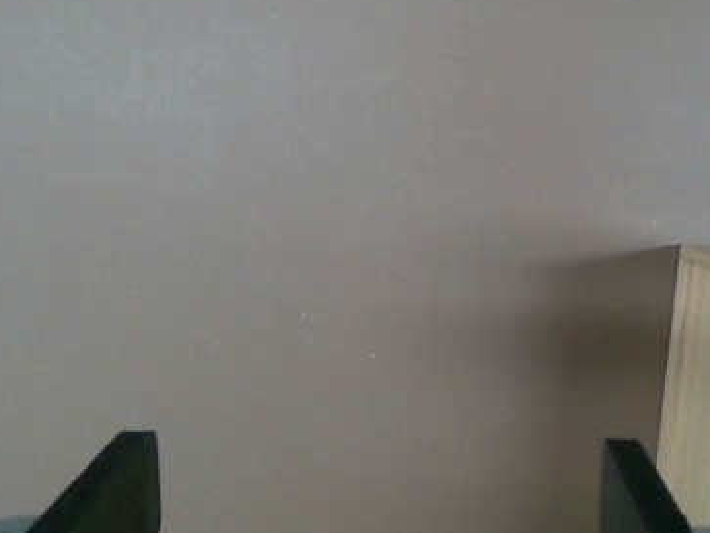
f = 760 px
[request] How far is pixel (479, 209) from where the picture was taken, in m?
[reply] 0.618
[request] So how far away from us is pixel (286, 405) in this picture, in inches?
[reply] 25.6
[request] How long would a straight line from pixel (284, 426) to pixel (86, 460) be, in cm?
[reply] 16.6
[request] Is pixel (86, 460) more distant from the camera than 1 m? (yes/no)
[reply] no
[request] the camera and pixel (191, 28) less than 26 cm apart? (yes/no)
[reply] no
